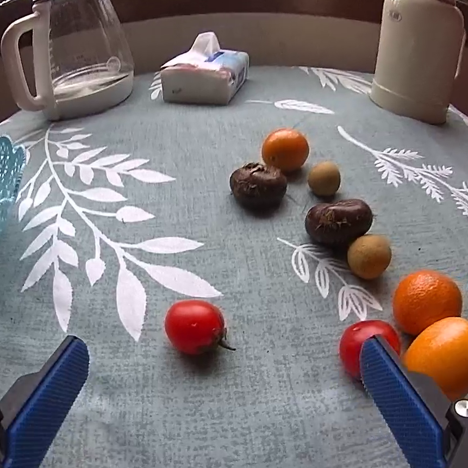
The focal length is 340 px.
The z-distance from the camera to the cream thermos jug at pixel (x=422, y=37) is 32 cm.
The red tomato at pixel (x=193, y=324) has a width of 3 cm.
